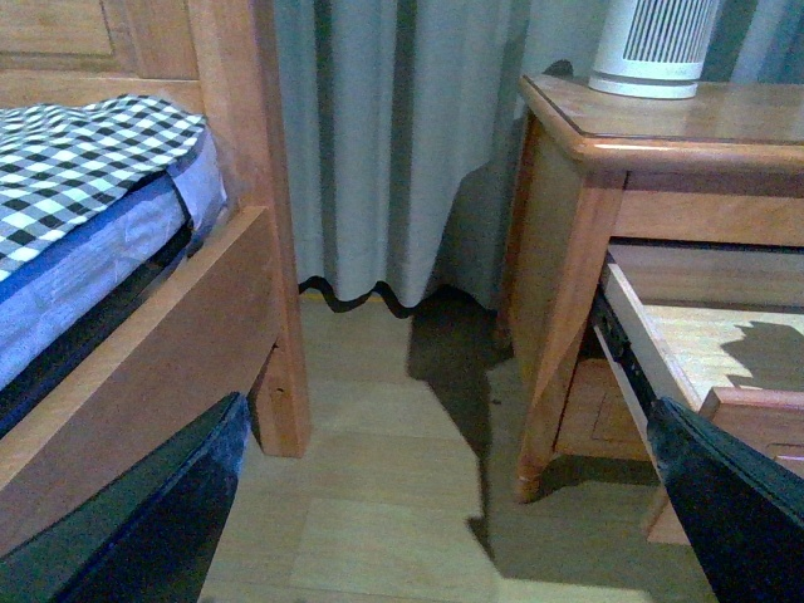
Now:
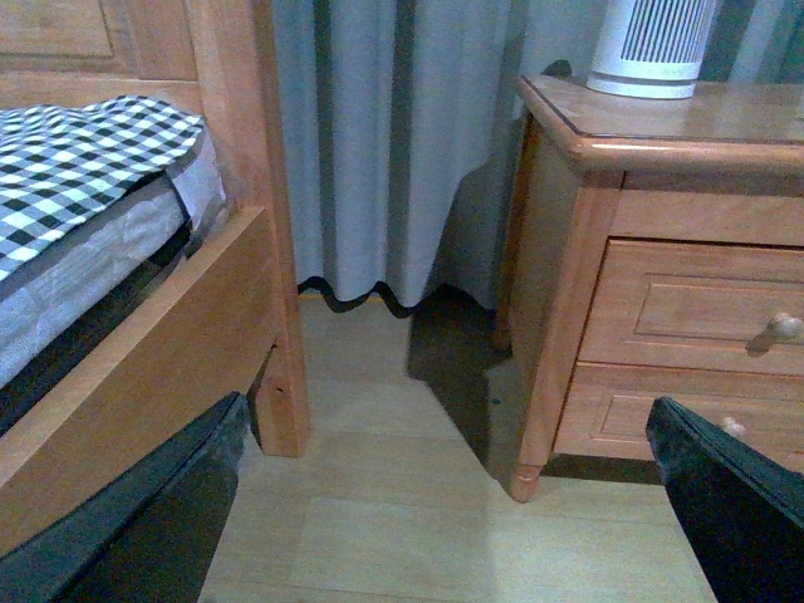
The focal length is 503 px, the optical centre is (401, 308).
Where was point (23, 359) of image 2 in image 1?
[23, 361]
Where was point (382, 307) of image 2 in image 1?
[383, 307]
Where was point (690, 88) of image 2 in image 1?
[692, 88]
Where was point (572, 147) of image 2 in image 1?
[574, 147]
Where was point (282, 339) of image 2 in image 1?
[282, 340]
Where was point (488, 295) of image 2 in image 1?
[488, 296]
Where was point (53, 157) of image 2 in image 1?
[54, 157]
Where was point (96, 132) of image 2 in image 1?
[97, 131]
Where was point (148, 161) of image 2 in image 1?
[150, 160]
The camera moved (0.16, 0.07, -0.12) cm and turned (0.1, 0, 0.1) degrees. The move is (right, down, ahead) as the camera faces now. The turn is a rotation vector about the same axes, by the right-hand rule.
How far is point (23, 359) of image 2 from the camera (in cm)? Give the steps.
Same point in image 1: (23, 361)
Lens distortion: small
With the camera's turn undone = (23, 361) rotated by (-0.1, 0, -0.1) degrees = (23, 363)
Parallax in y = 363 − 359 = 4 px, too small to triangulate
Depth by eye ≈ 24.9 cm
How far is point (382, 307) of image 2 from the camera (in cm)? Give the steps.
Same point in image 1: (383, 307)
Lens distortion: small
With the camera's turn undone = (383, 307) rotated by (-0.1, 0, -0.1) degrees = (383, 308)
Parallax in x = 383 − 382 = 1 px, too small to triangulate
Depth by eye ≈ 107.9 cm
